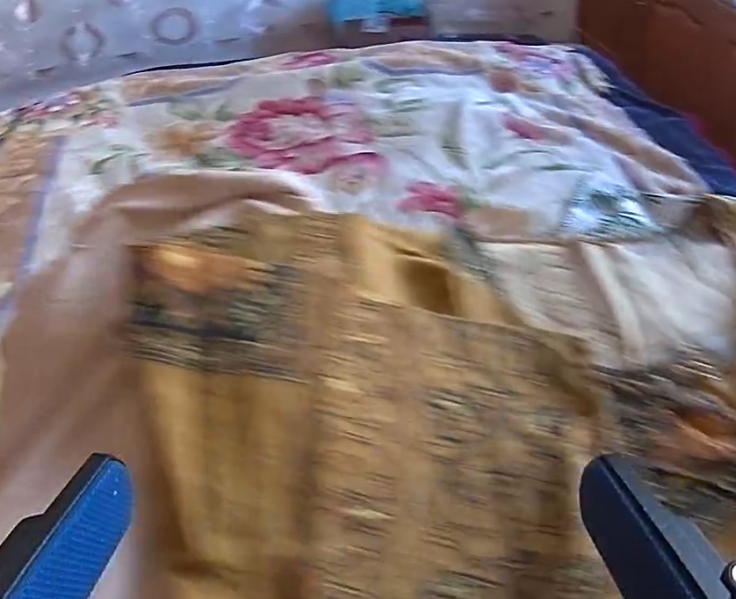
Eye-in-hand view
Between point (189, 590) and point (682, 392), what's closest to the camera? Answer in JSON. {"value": "point (189, 590)"}
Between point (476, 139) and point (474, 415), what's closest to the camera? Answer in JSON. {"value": "point (474, 415)"}
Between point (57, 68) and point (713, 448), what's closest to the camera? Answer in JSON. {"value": "point (713, 448)"}
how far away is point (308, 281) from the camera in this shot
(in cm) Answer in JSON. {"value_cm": 20.7}
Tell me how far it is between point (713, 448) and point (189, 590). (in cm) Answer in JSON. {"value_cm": 21.8}
